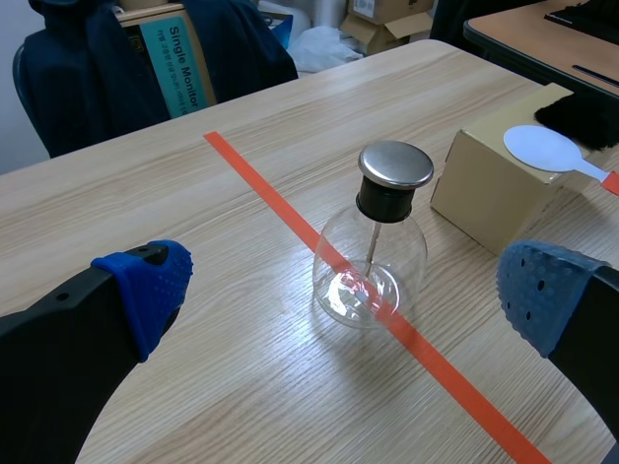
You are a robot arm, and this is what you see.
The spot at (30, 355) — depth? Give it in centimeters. ~6.3 cm
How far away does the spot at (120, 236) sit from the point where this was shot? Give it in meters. ~0.408 m
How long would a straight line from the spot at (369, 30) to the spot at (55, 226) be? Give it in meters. ~2.018 m
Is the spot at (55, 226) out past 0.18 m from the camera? yes
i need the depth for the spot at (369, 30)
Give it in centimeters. ~203.8 cm
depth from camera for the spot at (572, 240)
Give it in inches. ~16.4 in
